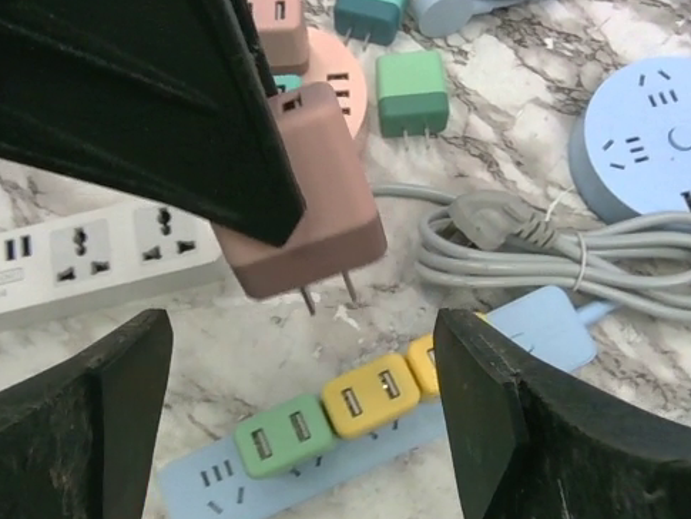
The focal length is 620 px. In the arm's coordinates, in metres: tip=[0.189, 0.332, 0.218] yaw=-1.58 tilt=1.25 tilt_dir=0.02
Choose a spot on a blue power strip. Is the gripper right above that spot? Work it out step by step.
Blue power strip: pixel (220, 501)
Going straight down, the gripper lands at: (344, 394)
Offset right in the image ≈ -0.066 m
Offset up in the image ≈ -0.044 m
Image right, in the arm's axes = (cos(yaw), sin(yaw)) = (cos(-1.58), sin(-1.58)) = (-0.009, -1.000)
Image up, in the arm's axes = (-sin(yaw), cos(yaw)) = (1.000, -0.009)
Move = offset right × image right + offset up × image up = -0.066 × (-0.009, -1.000) + (-0.044) × (1.000, -0.009) = (-0.043, 0.066) m
Target = tip + move = (0.189, 0.332) + (-0.043, 0.066) = (0.146, 0.398) m
Length of the move = √((-0.043)² + 0.066²) = 0.079 m
Lined up (within 0.02 m)? 0.079 ≥ 0.02, so no
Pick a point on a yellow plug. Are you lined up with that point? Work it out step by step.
Yellow plug: pixel (371, 394)
Going straight down, the gripper lands at: (344, 394)
Offset right in the image ≈ 0.012 m
Offset up in the image ≈ 0.000 m
Image right, in the arm's axes = (cos(yaw), sin(yaw)) = (cos(-1.58), sin(-1.58)) = (-0.009, -1.000)
Image up, in the arm's axes = (-sin(yaw), cos(yaw)) = (1.000, -0.009)
Move = offset right × image right + offset up × image up = 0.012 × (-0.009, -1.000) + 0.000 × (1.000, -0.009) = (0.000, -0.012) m
Target = tip + move = (0.189, 0.332) + (0.000, -0.012) = (0.189, 0.320) m
Length of the move = √(0.000² + (-0.012)²) = 0.012 m
Lined up (within 0.02 m)? 0.012 < 0.02, so yes
